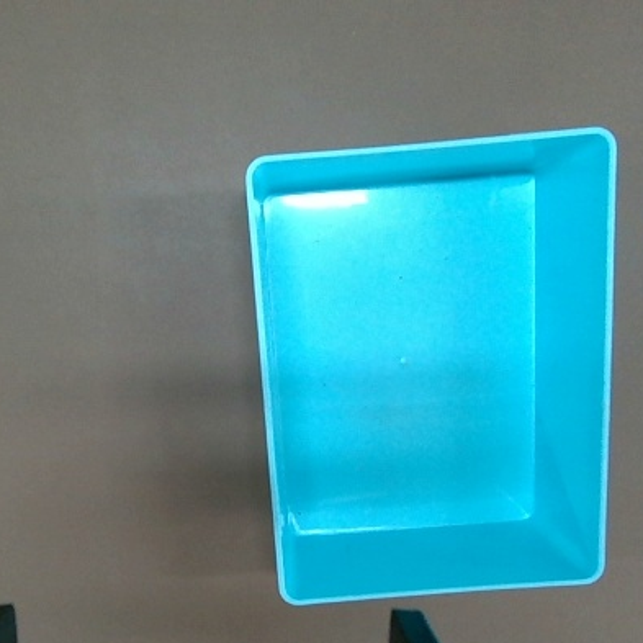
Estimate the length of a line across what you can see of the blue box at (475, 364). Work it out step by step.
Actual span ≈ 25.9 cm
Opposite edges: (264, 380), (608, 354)
Span in pixels = √((608 − 264)² + (380 − 354)²) = 345 px
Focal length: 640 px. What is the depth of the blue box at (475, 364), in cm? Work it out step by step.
Distance = focal length × actual span ÷ span in pixels = 640 × 25.9 ÷ 345 = 48.0 cm
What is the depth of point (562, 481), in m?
0.504
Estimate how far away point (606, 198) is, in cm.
41.5
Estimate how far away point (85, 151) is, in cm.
50.8
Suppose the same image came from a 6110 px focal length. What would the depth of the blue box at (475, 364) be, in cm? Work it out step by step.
Distance = focal length × actual span ÷ span in pixels = 6110 × 25.9 ÷ 345 = 458.7 cm
